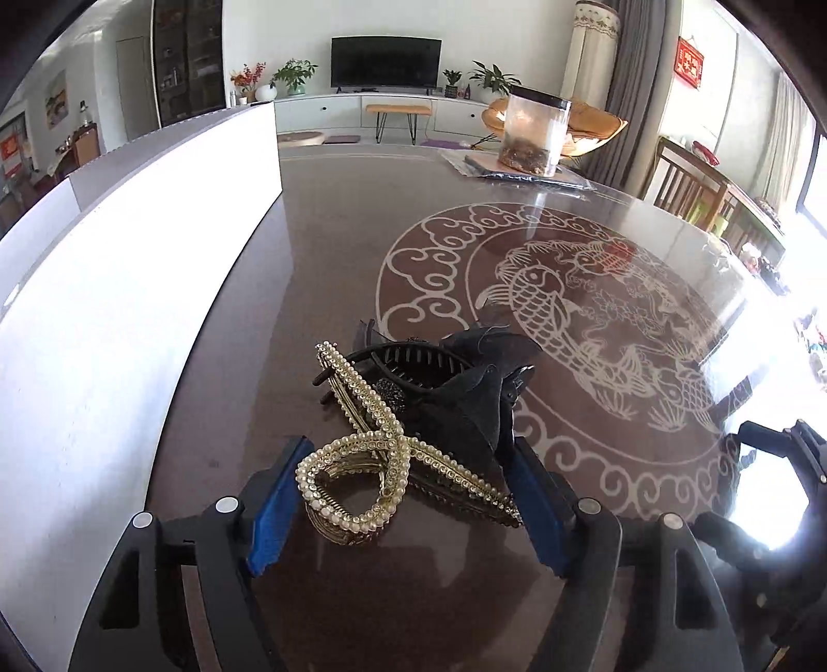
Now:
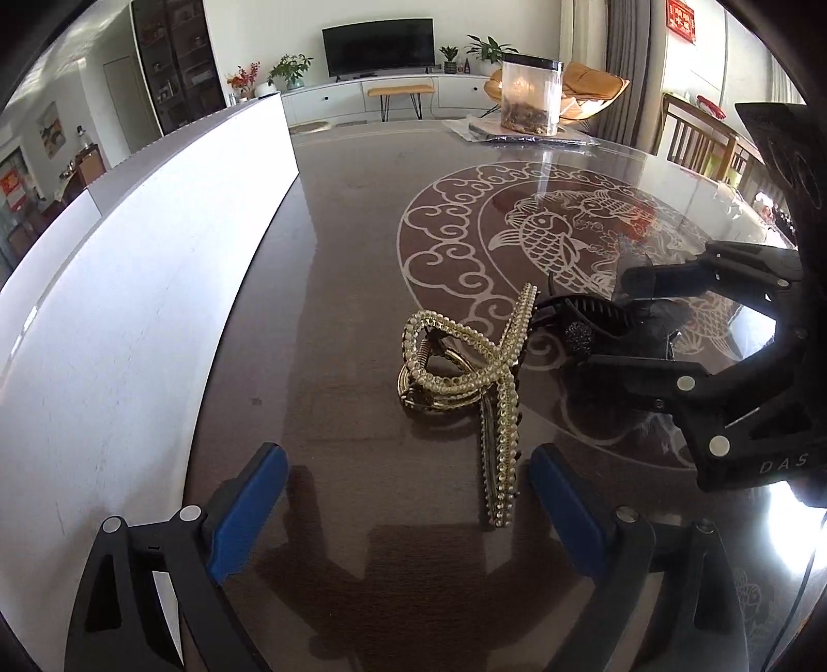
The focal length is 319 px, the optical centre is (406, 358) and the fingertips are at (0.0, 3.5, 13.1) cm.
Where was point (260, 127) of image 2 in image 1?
[249, 136]
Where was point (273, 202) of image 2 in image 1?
[253, 219]
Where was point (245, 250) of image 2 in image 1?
[220, 267]
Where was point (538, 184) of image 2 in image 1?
[530, 231]
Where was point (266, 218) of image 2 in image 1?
[245, 236]
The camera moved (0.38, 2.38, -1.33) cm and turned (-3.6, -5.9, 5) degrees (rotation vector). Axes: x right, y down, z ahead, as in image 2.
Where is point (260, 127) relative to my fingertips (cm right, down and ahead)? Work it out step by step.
Match in image 1: (249, 136)
Lens distortion: too large to triangulate
Depth ≈ 18.7 cm
Right of the camera ≈ -11.7 cm
Down from the camera ≈ -18.7 cm
Offset = (right, down, depth) - fingertips = (-11.7, -18.7, 18.7) - (0.0, 3.5, 13.1) = (-11.7, -22.2, 5.6) cm
Would the fingertips close on that exact spot? no
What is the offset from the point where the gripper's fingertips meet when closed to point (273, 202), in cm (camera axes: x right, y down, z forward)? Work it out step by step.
Match in image 1: (253, 219)
Lens distortion: too large to triangulate
Depth ≈ 23.2 cm
Right of the camera ≈ -11.4 cm
Down from the camera ≈ -13.3 cm
Offset = (right, down, depth) - fingertips = (-11.4, -13.3, 23.2) - (0.0, 3.5, 13.1) = (-11.4, -16.8, 10.1) cm
Would the fingertips close on that exact spot? no
